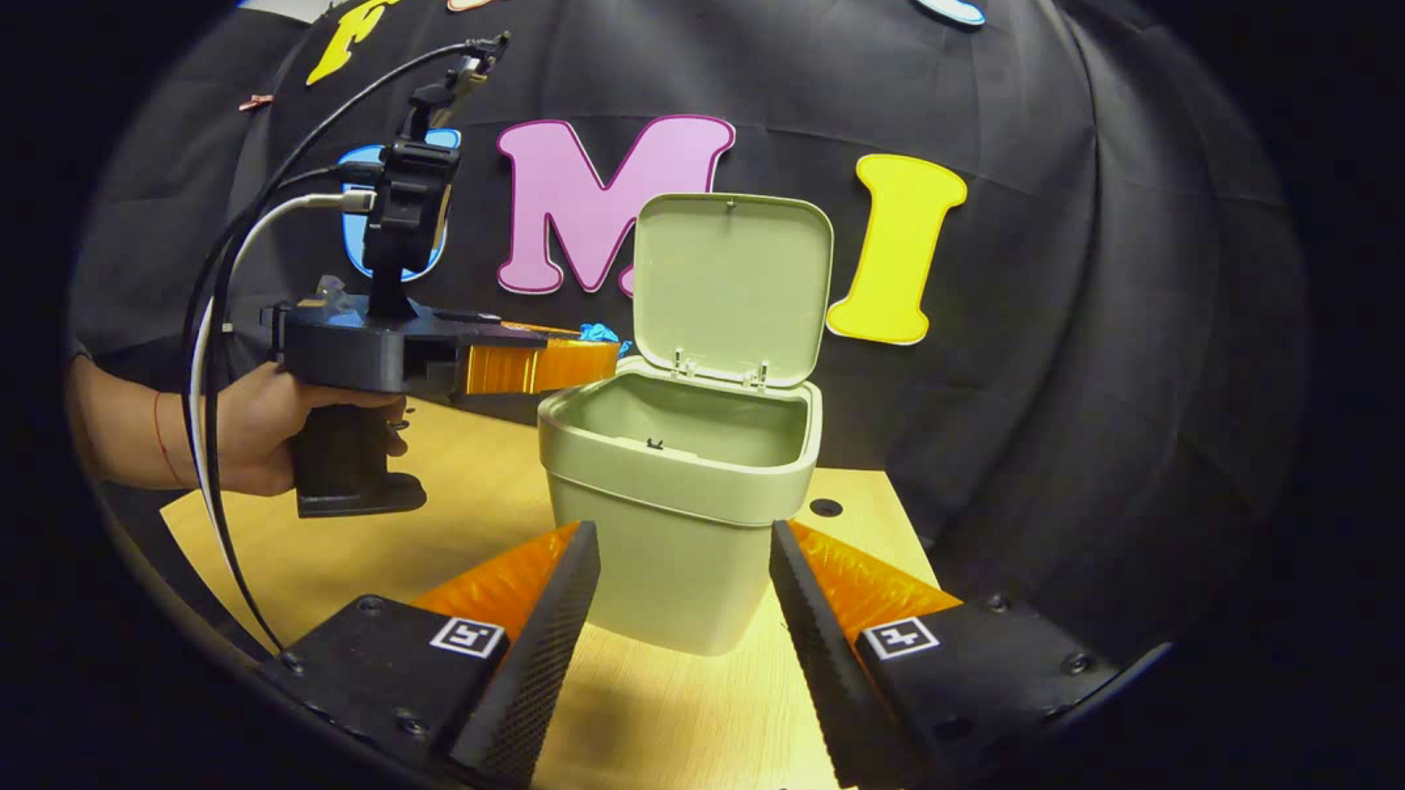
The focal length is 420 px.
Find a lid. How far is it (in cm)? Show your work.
Pixel: (731, 286)
Edge pixels: (634, 283), (828, 295)
Apparent span = √((828 - 634)² + (295 - 283)²) = 194 px
True span ≈ 19.4 cm
Distance = focal length · true span / apparent span = 420 · 19.4 / 194 = 42.0 cm
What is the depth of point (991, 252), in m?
0.482
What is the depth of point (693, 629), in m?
0.307
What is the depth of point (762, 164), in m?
0.497
